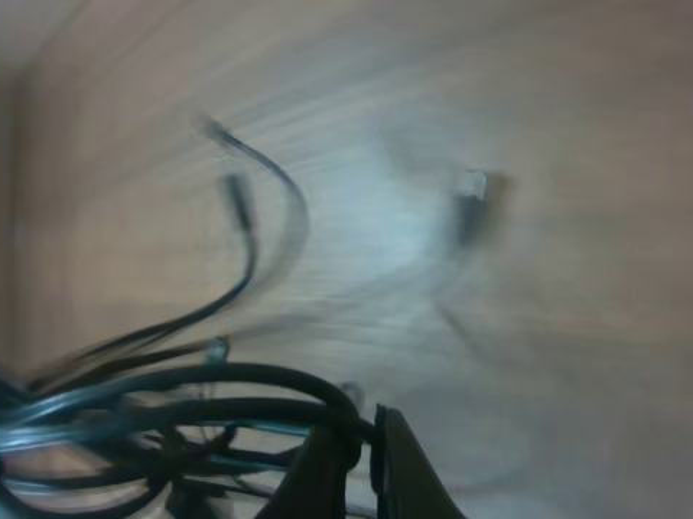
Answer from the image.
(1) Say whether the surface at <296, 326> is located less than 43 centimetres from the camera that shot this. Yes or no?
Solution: yes
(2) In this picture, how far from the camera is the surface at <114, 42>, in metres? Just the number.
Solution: 0.515
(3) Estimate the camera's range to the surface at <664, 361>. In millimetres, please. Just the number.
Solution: 185
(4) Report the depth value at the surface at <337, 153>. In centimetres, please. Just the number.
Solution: 30.3
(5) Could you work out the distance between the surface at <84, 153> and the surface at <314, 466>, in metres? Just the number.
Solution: 0.602
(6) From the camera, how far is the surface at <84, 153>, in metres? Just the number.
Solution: 0.563
